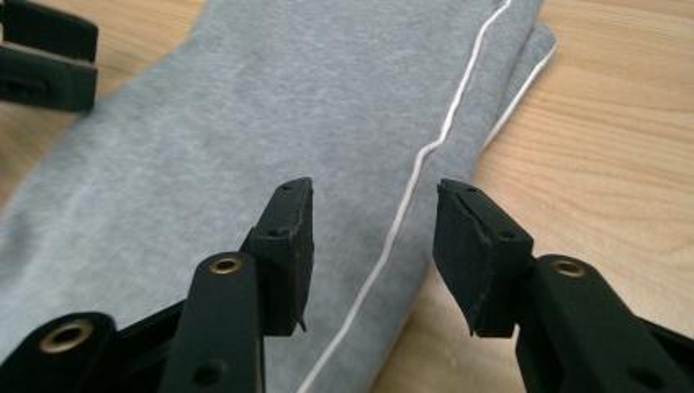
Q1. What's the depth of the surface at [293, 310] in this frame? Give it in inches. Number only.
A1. 3.0

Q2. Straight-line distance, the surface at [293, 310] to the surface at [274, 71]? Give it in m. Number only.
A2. 0.146

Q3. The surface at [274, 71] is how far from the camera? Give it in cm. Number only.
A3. 18.8

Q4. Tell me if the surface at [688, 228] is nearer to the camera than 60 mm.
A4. No.

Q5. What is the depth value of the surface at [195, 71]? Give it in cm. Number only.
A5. 19.2

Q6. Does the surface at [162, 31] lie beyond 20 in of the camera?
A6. No.

